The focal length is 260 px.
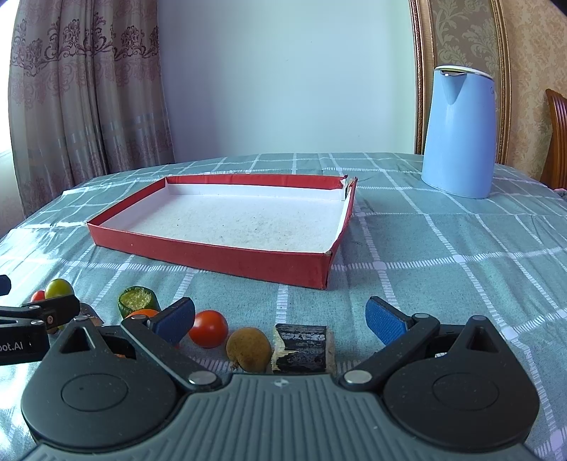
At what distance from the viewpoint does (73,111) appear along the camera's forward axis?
69.9cm

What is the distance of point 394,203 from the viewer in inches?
14.14

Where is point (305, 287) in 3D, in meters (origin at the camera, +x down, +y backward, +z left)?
(0.043, -0.219, -0.021)

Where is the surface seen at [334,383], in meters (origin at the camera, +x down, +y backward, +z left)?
(0.035, -0.055, -0.013)

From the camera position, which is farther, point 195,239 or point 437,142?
point 437,142

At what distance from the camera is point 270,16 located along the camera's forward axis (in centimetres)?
86.8

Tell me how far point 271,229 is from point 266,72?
1008 millimetres

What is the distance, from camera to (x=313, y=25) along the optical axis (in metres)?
0.84

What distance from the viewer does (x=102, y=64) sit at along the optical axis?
75.5 cm

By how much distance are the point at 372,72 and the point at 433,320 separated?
3.604 feet

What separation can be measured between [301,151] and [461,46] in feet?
2.79

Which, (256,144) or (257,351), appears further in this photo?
(256,144)

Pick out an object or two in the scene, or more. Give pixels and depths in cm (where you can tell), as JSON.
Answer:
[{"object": "empty red tray", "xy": [212, 257], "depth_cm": 23.0}, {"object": "light blue kettle", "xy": [459, 131], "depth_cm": 34.7}, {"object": "dark chunk", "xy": [303, 348], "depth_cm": 13.3}, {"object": "brown fruit", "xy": [248, 349], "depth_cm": 14.3}, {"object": "red tomato", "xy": [207, 328], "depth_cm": 16.3}, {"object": "wooden chair", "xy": [557, 138]}]

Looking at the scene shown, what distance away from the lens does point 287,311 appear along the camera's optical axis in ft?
0.65

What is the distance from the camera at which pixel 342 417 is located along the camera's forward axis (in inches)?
1.73

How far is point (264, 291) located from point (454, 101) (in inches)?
16.59

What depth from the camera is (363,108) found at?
0.97 meters

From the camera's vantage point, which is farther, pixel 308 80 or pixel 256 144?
pixel 256 144
